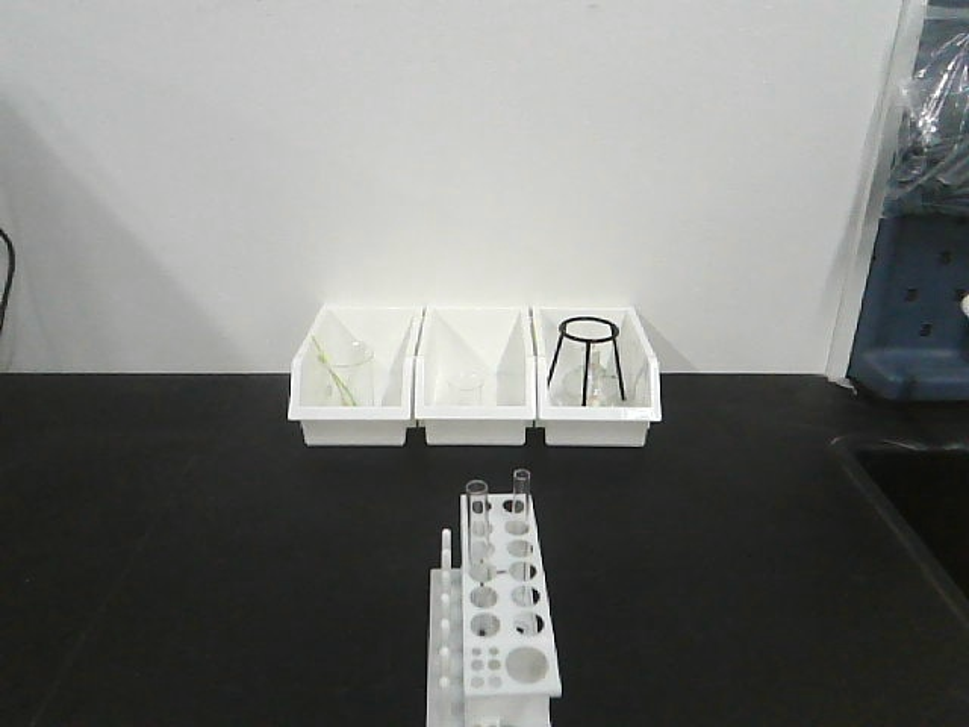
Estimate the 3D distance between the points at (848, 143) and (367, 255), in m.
0.68
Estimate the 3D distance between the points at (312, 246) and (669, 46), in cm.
55.5
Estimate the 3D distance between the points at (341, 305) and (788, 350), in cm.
68.4
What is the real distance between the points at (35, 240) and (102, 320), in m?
0.14
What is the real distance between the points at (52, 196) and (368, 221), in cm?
44.4
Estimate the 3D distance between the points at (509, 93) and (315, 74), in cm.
25.6
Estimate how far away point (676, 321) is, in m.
1.11
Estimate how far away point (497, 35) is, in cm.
96.2
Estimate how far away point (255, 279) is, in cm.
109.4
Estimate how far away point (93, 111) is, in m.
1.00
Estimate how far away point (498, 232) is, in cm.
106.6
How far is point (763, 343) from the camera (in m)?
1.14
